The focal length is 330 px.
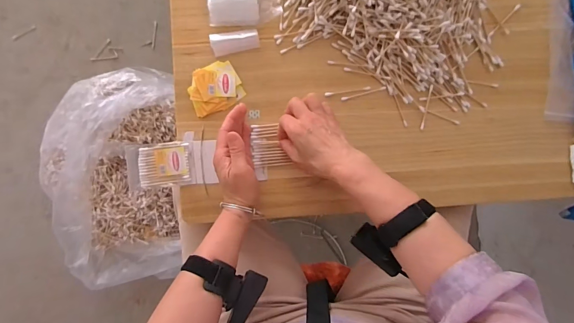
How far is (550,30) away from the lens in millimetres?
475

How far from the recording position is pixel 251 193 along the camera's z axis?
16.38 inches

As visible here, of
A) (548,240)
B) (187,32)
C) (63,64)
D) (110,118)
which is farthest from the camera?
(63,64)

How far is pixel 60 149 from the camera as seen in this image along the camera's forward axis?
0.812 meters

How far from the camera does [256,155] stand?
18.83 inches

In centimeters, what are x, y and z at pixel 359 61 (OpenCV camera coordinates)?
(10.6, -14.5, 48.3)

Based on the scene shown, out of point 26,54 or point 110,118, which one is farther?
point 26,54

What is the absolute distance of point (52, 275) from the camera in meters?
0.968

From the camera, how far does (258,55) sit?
47.4cm

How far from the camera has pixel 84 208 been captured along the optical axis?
78.5 cm

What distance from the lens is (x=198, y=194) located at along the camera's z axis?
47.9 centimetres

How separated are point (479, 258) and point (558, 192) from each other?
26.1 cm

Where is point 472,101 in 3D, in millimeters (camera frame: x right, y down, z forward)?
(273, -88, 484)

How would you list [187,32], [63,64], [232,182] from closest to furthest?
[232,182]
[187,32]
[63,64]

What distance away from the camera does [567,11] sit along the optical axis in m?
0.479

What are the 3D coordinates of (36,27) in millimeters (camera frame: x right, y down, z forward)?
(-683, -366, 923)

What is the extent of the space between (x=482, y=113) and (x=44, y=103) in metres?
1.058

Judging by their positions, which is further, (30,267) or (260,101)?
(30,267)

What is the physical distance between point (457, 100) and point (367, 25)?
0.565 ft

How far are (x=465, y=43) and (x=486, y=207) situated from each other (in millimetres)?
521

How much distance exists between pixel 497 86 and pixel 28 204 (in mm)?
1110

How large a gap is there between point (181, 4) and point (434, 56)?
364 mm
